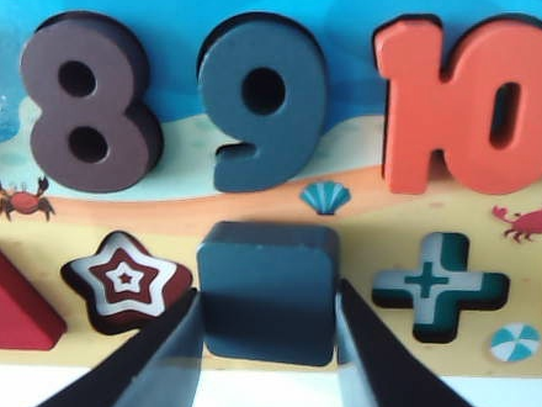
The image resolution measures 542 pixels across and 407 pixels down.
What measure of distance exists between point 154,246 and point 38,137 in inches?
1.52

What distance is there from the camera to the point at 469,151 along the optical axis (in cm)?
12.0

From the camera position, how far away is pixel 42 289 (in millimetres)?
157

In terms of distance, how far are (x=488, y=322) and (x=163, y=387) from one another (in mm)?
96

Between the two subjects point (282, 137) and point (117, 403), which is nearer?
point (117, 403)

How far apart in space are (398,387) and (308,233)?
0.057 meters

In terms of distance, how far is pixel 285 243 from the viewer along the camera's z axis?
4.71 inches

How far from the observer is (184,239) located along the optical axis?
14.5 cm

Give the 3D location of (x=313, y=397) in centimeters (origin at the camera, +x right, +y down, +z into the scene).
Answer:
(1.3, 6.0, 17.3)

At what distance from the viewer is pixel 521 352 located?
0.153m

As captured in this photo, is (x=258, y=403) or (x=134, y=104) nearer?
(x=134, y=104)

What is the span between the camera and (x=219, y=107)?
12.1cm

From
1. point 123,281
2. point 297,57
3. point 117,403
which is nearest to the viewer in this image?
point 117,403

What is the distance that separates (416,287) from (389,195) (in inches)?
1.25

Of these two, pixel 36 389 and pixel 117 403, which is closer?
pixel 117 403

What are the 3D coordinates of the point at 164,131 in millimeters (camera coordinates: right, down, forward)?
(-25, -17, 133)

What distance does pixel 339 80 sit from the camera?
12.4cm

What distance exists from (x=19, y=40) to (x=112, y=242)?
0.055m

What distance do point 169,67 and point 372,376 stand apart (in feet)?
0.268

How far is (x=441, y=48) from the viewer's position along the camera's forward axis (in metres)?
0.112

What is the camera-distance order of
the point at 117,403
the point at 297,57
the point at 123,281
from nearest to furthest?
1. the point at 117,403
2. the point at 297,57
3. the point at 123,281

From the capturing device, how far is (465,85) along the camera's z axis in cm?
11.4

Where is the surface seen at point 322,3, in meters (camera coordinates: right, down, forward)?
(0.011, -0.042, 0.117)
